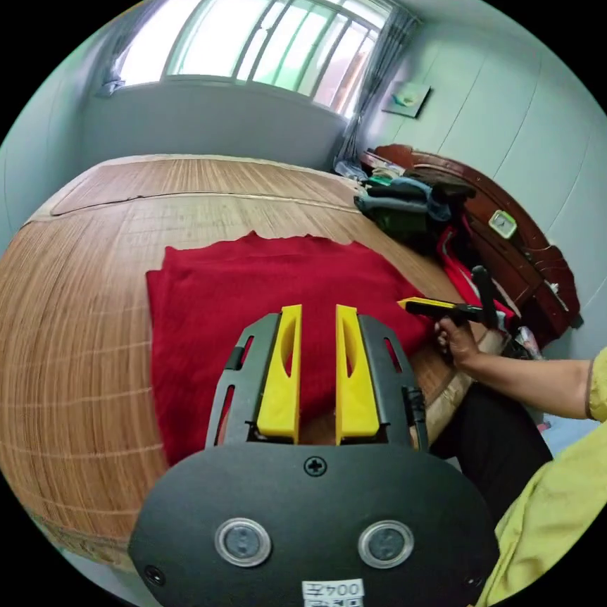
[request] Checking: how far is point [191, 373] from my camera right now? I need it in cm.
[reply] Approximately 21.6 centimeters
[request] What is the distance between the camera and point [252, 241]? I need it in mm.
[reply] Approximately 474 millimeters
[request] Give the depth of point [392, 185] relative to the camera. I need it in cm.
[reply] Approximately 93.2 centimeters
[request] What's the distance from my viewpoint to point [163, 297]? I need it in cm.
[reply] Approximately 26.9 centimeters
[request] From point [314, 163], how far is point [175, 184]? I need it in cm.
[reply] Approximately 212.0 centimeters
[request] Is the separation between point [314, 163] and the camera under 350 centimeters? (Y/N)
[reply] Y
